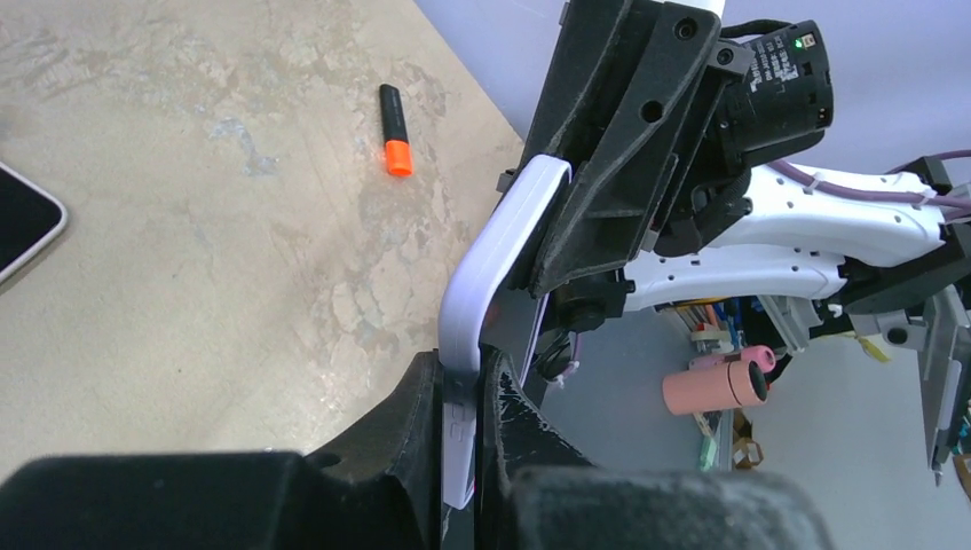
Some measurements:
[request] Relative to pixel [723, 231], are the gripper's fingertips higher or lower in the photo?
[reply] Lower.
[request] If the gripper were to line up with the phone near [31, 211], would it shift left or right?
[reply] Left.
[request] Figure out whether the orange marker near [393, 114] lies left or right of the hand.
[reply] Left.
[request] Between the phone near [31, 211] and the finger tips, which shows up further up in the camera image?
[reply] The phone near [31, 211].
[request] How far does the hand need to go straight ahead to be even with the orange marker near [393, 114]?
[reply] About 401 mm.
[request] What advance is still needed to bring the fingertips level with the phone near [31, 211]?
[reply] About 142 mm.
